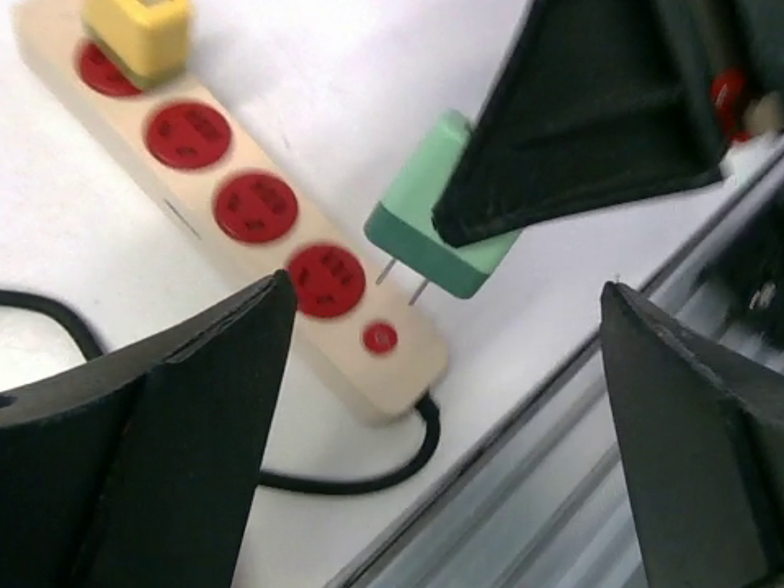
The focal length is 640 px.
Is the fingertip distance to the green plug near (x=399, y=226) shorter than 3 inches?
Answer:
yes
